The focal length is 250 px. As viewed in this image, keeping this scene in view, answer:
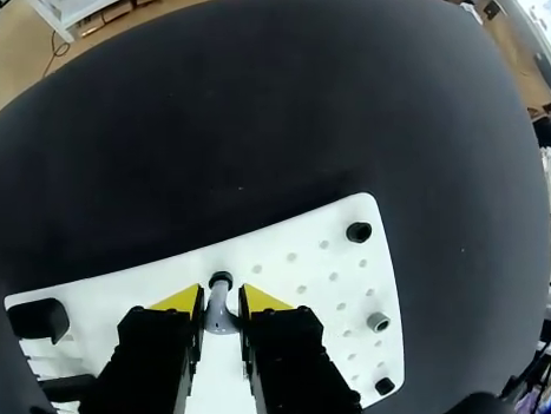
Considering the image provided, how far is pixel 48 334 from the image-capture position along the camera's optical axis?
0.276 ft

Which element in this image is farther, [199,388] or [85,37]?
[85,37]

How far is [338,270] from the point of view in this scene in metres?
0.138

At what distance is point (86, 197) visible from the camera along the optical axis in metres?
0.129

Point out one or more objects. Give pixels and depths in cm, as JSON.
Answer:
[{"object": "grey earbud", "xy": [218, 290], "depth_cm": 10.1}]

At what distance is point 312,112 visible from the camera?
0.489 ft

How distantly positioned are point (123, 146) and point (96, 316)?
0.114m

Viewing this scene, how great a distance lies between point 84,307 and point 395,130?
0.793ft

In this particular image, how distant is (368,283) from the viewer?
140 millimetres

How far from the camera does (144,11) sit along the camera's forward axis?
901mm

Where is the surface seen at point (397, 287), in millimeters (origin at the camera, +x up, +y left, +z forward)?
(-53, -84, 148)

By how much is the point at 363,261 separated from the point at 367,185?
0.151 ft

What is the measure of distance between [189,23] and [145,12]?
1.326 m

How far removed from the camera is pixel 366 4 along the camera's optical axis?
0.166 m

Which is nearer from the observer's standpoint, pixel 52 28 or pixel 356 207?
pixel 356 207

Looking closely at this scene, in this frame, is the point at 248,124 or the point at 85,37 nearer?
the point at 248,124

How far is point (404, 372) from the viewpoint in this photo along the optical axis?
14.6 cm

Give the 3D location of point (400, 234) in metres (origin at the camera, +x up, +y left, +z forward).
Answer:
(-0.018, -0.084, 0.151)
